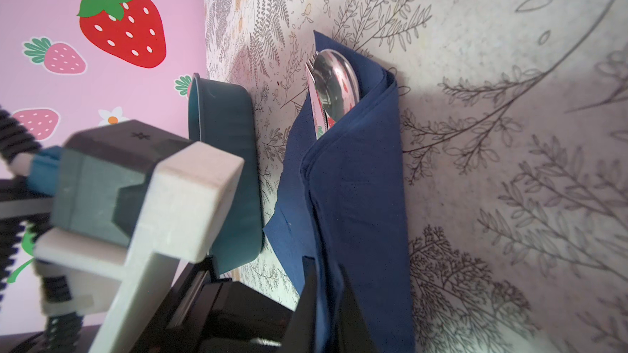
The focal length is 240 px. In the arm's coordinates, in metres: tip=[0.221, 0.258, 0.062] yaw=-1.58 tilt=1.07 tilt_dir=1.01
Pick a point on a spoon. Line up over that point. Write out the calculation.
Spoon: pixel (334, 83)
Spot straight below the gripper: (391, 255)
Gap right in the image ≈ -0.038 m
Gap up in the image ≈ 0.085 m
Image right, in the arm's axes = (cos(yaw), sin(yaw)) = (cos(-1.58), sin(-1.58)) = (-0.009, -1.000)
Image up, in the arm's axes = (-sin(yaw), cos(yaw)) = (1.000, -0.009)
Move = gap right × image right + gap up × image up = -0.038 × (-0.009, -1.000) + 0.085 × (1.000, -0.009) = (0.085, 0.037) m
Goal = tip + move = (0.221, 0.258) + (0.085, 0.037) = (0.306, 0.295) m
Distance to move = √(0.085² + 0.037²) = 0.093 m
Already lined up (within 0.02 m)? 0.093 ≥ 0.02, so no
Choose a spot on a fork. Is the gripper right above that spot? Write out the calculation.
Fork: pixel (310, 72)
Spot straight below the gripper: (391, 255)
Gap right in the image ≈ -0.069 m
Gap up in the image ≈ 0.099 m
Image right, in the arm's axes = (cos(yaw), sin(yaw)) = (cos(-1.58), sin(-1.58)) = (-0.009, -1.000)
Image up, in the arm's axes = (-sin(yaw), cos(yaw)) = (1.000, -0.009)
Move = gap right × image right + gap up × image up = -0.069 × (-0.009, -1.000) + 0.099 × (1.000, -0.009) = (0.100, 0.068) m
Goal = tip + move = (0.221, 0.258) + (0.100, 0.068) = (0.321, 0.326) m
Distance to move = √(0.100² + 0.068²) = 0.121 m
Lined up (within 0.02 m)? 0.121 ≥ 0.02, so no
